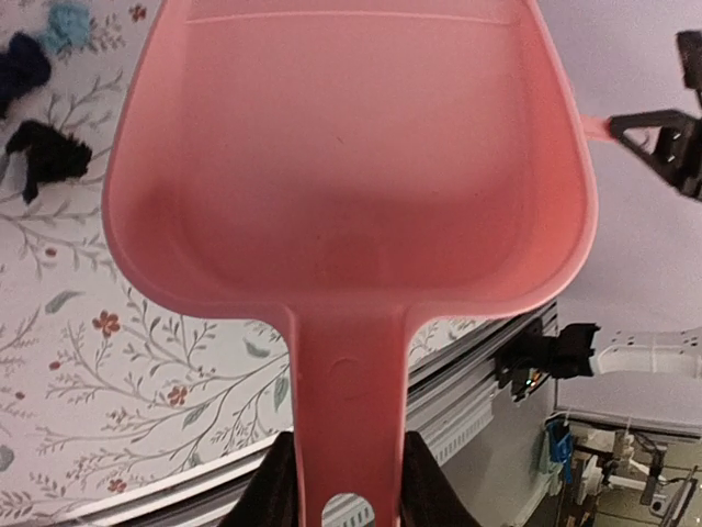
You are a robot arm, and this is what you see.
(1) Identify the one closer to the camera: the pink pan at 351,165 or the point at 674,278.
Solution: the pink pan at 351,165
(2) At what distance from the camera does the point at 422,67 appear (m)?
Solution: around 0.116 m
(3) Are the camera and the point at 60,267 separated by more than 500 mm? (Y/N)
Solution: N
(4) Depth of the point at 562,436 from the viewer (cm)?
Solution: around 73.3 cm
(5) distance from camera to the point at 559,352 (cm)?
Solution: around 51.6 cm
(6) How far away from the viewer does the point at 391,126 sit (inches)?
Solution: around 4.5 in
